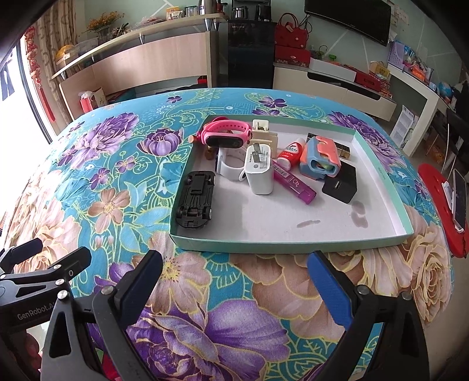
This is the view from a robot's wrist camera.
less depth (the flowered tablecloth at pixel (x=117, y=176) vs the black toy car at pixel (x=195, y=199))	The black toy car
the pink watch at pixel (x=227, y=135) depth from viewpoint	204 millimetres
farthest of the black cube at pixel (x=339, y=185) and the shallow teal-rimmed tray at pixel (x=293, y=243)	The black cube
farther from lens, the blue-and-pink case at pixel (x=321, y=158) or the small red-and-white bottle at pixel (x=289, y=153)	The small red-and-white bottle
